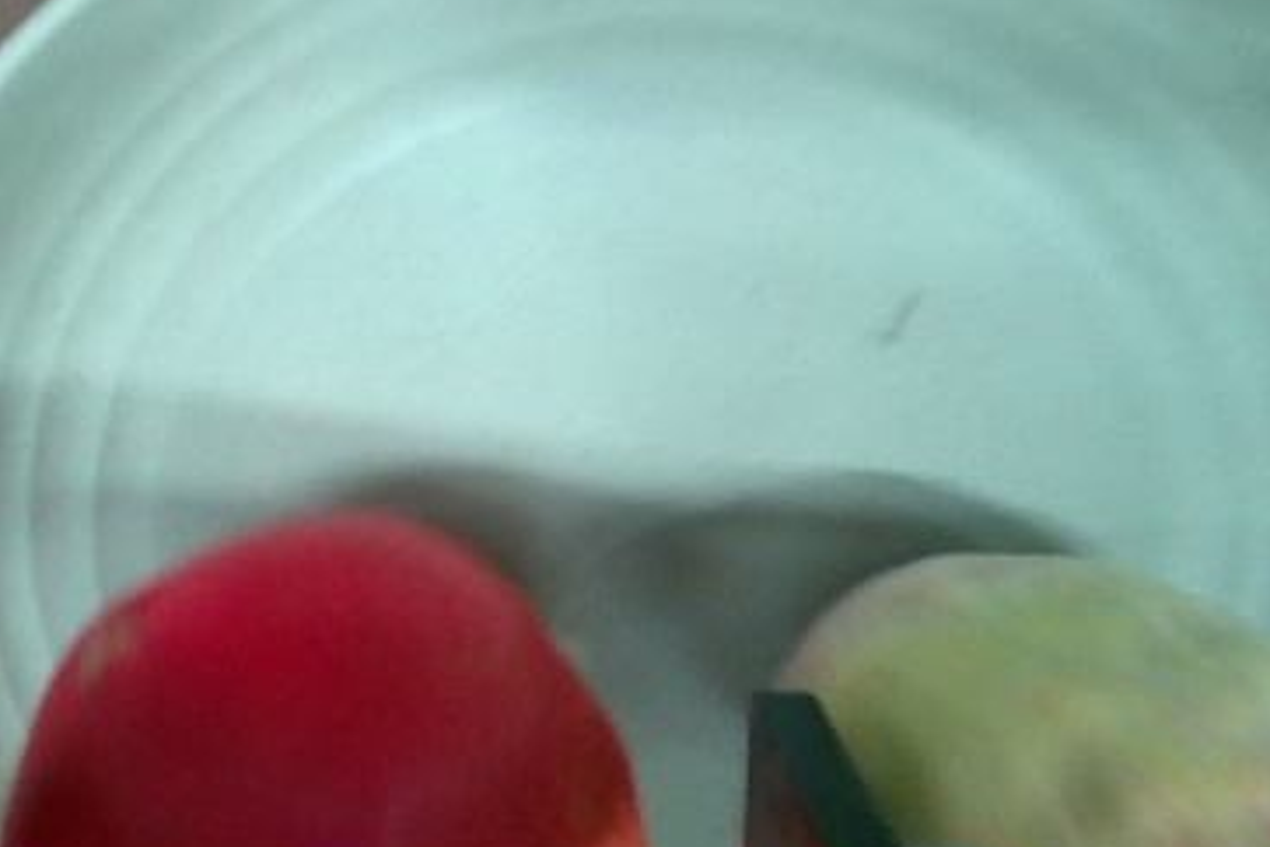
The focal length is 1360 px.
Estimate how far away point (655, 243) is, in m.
0.175
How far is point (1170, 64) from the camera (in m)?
0.157
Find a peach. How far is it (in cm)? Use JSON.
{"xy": [1110, 768], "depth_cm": 13.6}
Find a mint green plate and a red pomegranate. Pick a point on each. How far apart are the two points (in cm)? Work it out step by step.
Mint green plate: at (729, 120), depth ≈ 16.9 cm
Red pomegranate: at (323, 803), depth ≈ 13.0 cm
Offset across the image ≈ 8.3 cm
Depth offset = 16.9 − 13.0 = 3.9 cm
Straight-line distance = √(offset across the image² + depth offset²) = √(8.3² + 3.9²) = 9.2 cm
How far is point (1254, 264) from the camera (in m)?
0.166
